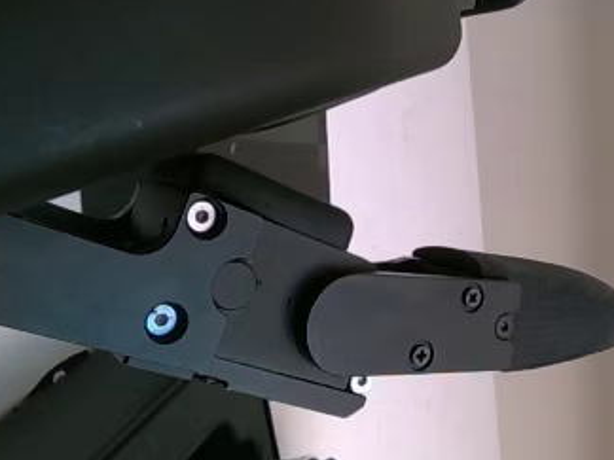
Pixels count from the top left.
Operator: Which is nearer in depth, the surface at (542, 46) or the surface at (76, 396)? Answer in JSON.
Robot: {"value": "surface at (76, 396)"}
